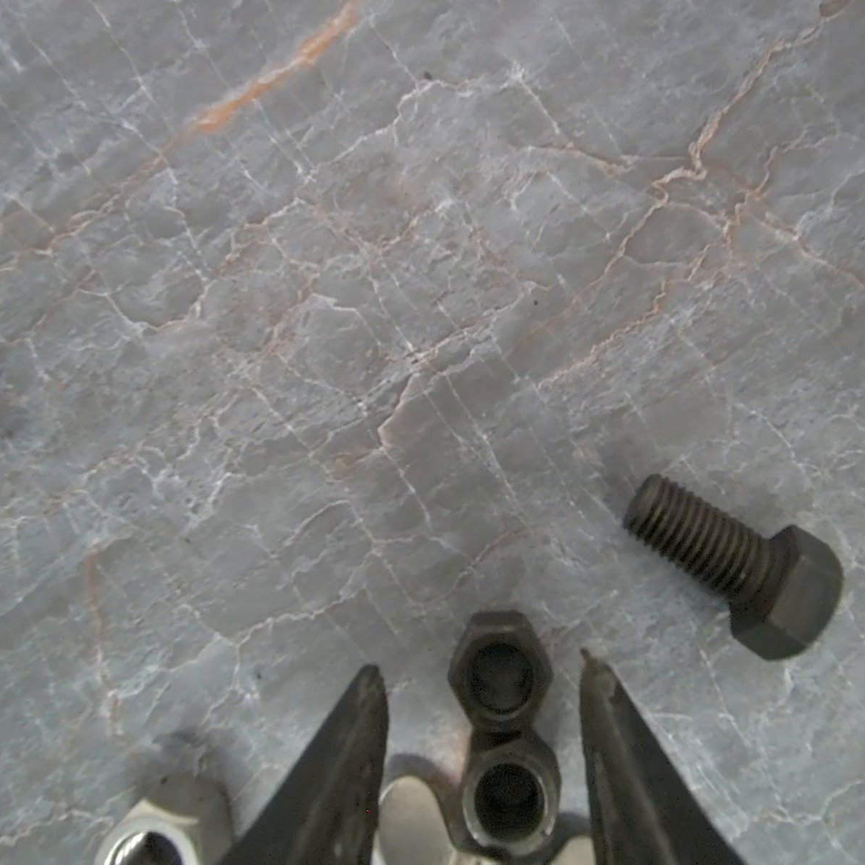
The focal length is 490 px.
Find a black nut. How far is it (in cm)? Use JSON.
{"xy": [498, 671], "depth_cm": 10.9}
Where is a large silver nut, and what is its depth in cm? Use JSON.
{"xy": [176, 827], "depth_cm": 10.4}
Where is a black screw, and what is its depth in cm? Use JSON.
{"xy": [777, 578], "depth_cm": 9.8}
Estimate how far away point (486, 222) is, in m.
0.129
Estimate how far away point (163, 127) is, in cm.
13.3
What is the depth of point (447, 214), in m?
0.129
